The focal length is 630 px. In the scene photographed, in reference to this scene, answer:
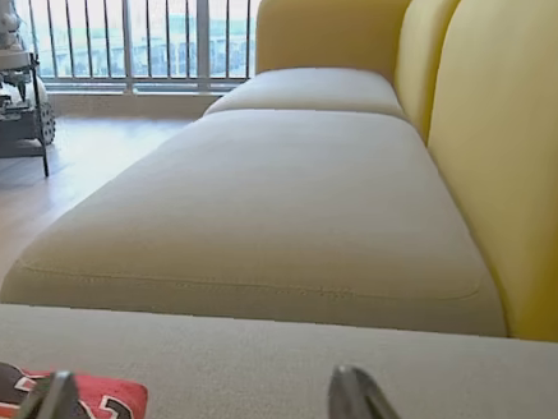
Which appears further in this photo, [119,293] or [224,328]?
[119,293]

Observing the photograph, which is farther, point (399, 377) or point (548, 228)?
point (548, 228)

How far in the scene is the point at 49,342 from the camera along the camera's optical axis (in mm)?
415

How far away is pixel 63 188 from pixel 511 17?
1.742 m

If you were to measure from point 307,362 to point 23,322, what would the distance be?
0.731 feet

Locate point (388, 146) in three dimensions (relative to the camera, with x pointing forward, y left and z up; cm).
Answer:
(123.3, -19.6, 10.9)

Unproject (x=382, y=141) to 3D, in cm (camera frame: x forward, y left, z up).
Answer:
(128.0, -19.1, 12.3)

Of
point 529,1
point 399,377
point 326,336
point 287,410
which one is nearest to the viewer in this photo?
point 287,410

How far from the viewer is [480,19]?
1180mm

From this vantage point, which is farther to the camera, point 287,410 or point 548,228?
point 548,228

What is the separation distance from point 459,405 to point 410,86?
5.653 feet

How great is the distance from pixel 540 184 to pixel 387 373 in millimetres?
361

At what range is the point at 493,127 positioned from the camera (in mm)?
923

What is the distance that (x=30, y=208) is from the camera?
6.772ft

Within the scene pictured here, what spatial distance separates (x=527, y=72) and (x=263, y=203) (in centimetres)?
33.6

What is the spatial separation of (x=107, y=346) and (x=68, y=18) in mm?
4069

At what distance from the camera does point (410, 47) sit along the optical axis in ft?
7.251

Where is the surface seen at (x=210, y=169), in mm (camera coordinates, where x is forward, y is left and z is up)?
(1001, 108, 61)

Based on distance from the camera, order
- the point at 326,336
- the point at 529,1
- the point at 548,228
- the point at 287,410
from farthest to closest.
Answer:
the point at 529,1 → the point at 548,228 → the point at 326,336 → the point at 287,410

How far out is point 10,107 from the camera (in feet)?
9.827

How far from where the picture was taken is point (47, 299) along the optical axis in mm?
659

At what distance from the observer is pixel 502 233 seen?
30.52 inches

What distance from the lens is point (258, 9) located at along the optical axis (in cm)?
297.3
